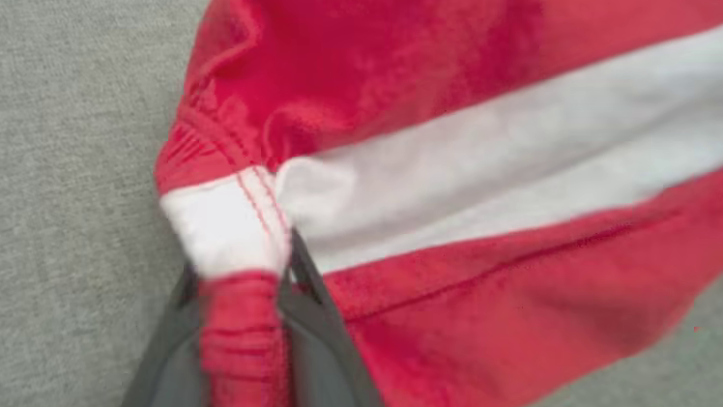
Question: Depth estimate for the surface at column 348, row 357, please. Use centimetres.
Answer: Approximately 6.9 cm.

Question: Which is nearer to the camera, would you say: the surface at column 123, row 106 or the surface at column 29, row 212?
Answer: The surface at column 29, row 212.

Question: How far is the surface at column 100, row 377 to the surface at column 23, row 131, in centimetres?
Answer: Approximately 7.2 cm.

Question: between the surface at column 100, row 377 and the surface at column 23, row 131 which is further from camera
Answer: The surface at column 23, row 131.

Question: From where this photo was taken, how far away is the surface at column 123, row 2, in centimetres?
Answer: Approximately 16.1 cm.

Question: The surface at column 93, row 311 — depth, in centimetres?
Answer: Approximately 9.6 cm.

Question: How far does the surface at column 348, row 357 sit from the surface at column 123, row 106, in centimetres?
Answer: Approximately 10.6 cm.

